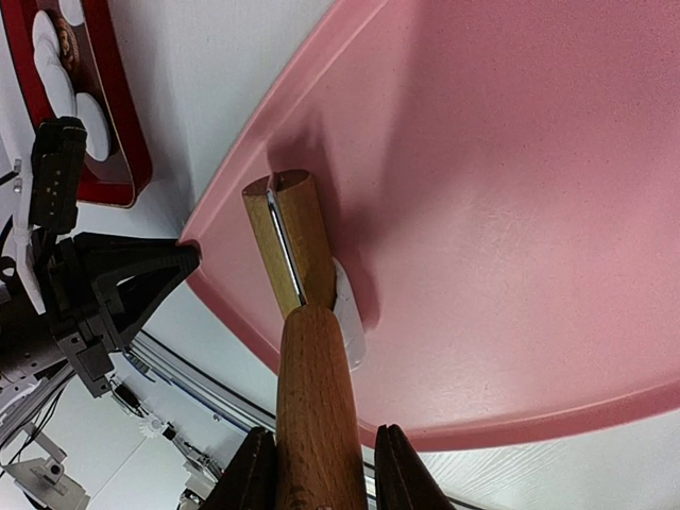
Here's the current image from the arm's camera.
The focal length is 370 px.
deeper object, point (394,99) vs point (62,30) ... point (62,30)
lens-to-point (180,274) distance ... 22 cm
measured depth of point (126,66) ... 17 cm
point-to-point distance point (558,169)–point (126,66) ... 22 cm
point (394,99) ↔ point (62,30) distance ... 24 cm
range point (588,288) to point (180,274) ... 23 cm
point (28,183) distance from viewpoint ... 12 cm
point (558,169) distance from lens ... 10 cm
